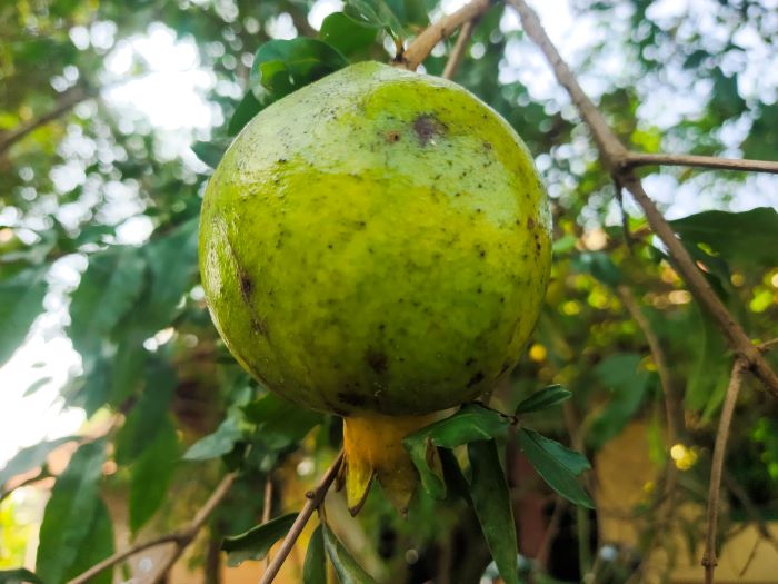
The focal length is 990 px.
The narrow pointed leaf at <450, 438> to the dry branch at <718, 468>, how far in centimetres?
Approximately 6.6 centimetres.
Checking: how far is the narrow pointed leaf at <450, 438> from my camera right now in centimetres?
Approximately 20.6 centimetres.
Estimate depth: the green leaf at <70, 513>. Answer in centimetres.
Approximately 32.4 centimetres.
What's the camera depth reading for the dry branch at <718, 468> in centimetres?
Approximately 22.6 centimetres.
